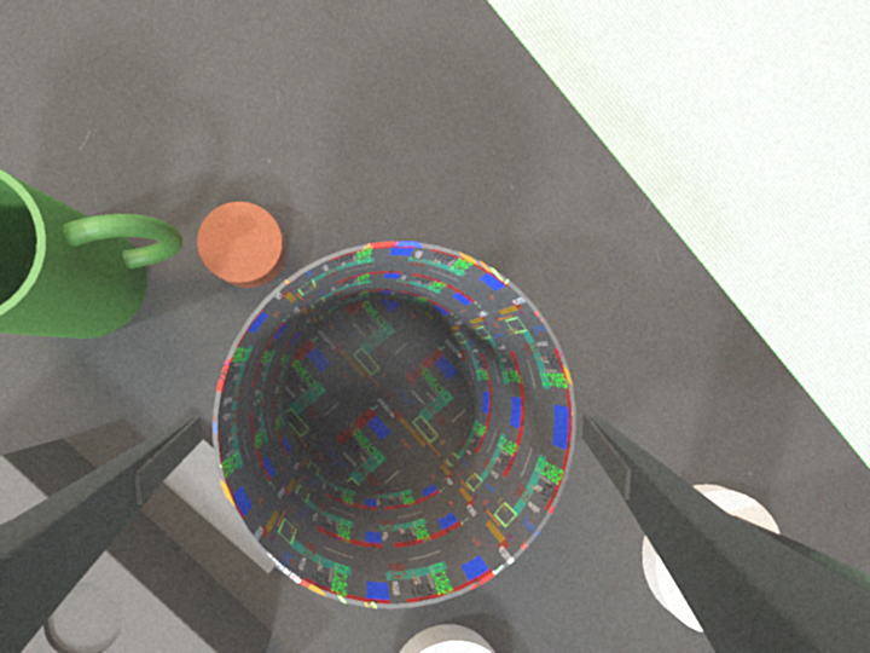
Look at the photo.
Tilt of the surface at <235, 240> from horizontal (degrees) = 0
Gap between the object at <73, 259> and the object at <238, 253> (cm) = 1
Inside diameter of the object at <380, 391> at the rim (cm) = 12
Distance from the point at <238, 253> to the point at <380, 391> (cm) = 12
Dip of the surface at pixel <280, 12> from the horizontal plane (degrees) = 0
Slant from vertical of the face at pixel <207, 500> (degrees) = 90
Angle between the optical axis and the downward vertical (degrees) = 9
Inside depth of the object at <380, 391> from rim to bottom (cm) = 15
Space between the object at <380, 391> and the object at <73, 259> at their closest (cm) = 7
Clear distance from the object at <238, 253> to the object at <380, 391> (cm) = 4
